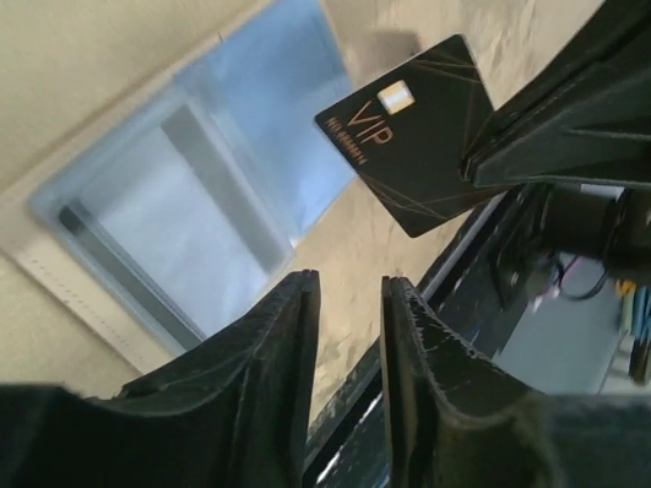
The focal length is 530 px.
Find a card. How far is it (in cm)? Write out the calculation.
Position in the image: (402, 126)
Edge pixels: (362, 177), (491, 106)
Apparent size = √((491 − 362)² + (177 − 106)²) = 147 px
Physical size ≈ 5.2 cm
Distance = focal length × physical size / apparent size = 530 × 5.2 / 147 = 18.7 cm
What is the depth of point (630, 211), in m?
0.429
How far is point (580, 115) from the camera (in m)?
0.185
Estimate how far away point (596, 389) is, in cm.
88.8
